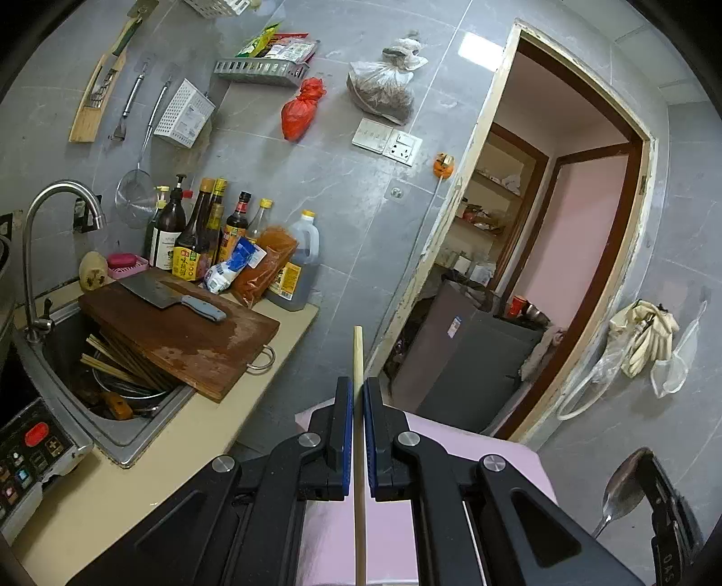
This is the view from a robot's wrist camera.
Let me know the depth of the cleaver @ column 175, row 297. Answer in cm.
48.1cm
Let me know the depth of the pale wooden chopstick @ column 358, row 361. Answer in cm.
13.4cm
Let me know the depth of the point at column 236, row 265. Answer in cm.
63.5cm
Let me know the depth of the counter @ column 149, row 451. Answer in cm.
23.0cm
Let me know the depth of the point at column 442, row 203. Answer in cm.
67.7cm
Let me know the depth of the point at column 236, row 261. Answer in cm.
64.3cm
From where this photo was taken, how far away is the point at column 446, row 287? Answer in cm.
151.4cm
